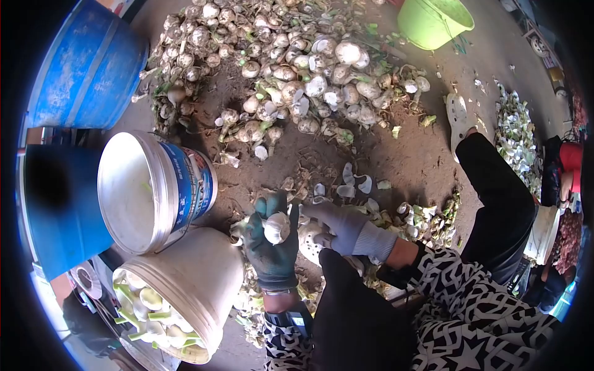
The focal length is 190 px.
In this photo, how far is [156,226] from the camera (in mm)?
275

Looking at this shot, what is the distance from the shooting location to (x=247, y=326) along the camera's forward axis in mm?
601

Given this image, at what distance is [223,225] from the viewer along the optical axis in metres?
0.584

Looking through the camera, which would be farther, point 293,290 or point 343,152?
point 343,152

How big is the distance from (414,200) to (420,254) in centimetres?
36.9

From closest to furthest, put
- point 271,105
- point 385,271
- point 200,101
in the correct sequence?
1. point 385,271
2. point 271,105
3. point 200,101

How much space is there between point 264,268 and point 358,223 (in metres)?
0.178

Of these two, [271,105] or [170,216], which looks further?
[271,105]

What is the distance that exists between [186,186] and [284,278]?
30.4 cm

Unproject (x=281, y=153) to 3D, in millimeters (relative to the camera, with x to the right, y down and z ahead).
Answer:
(-73, -87, 572)

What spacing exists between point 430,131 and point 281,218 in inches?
23.81

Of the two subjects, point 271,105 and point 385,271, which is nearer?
point 385,271

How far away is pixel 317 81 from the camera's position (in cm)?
42.1

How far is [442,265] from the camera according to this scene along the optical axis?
0.235 m

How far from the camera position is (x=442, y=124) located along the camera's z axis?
0.562 m

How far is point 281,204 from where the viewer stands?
1.100ft

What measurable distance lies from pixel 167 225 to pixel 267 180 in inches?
13.01

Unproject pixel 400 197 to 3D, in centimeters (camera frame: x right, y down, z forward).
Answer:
(31.4, 5.1, 58.0)

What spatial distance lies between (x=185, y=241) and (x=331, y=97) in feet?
1.794

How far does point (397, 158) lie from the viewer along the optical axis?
1.879 feet

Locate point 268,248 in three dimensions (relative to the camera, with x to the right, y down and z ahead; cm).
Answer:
(-6.5, 11.5, 31.3)

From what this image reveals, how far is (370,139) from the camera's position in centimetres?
56.1

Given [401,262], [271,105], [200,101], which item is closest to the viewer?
[401,262]
